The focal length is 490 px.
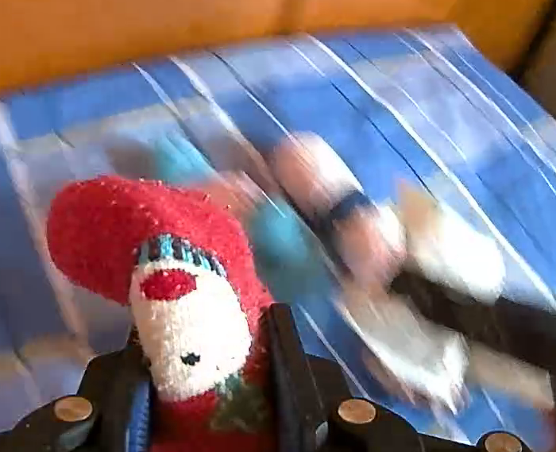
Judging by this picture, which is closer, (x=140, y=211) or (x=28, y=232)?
(x=140, y=211)

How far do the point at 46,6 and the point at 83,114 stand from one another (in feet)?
0.325

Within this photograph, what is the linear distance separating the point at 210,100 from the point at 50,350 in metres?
0.259

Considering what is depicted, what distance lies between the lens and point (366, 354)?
12.17 inches

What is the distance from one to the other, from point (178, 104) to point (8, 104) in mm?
147

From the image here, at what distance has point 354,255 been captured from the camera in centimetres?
33.4

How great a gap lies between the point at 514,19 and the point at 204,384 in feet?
3.411

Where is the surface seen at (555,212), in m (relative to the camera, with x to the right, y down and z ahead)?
(0.304, -0.009, 0.470)

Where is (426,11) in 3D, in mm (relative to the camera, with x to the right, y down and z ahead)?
(235, -319, 670)

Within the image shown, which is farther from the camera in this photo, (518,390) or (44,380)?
(518,390)

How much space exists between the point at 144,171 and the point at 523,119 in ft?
1.586

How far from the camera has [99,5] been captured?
1.217 ft

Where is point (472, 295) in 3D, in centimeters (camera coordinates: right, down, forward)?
(7.2, 2.6, 16.9)

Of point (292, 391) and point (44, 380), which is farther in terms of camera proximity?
point (44, 380)

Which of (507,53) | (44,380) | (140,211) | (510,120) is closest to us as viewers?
(140,211)

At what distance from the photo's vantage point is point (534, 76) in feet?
3.561

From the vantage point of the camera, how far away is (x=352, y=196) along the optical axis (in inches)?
13.84

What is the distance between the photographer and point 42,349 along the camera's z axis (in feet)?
0.817

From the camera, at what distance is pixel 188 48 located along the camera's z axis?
0.474 metres

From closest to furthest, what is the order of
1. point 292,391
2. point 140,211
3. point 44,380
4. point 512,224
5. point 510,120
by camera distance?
1. point 292,391
2. point 140,211
3. point 44,380
4. point 512,224
5. point 510,120

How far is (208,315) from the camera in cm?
9.6

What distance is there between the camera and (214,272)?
0.106m
